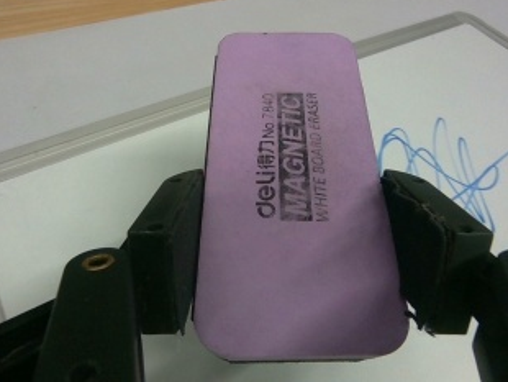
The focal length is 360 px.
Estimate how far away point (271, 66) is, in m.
0.111
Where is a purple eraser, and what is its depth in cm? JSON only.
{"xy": [300, 302], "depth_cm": 7.8}
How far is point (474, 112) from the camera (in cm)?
26.2
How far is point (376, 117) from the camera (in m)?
0.240
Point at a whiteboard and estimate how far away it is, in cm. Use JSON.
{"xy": [489, 125], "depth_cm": 25.6}
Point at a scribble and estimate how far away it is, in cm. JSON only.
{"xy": [464, 181], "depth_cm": 21.8}
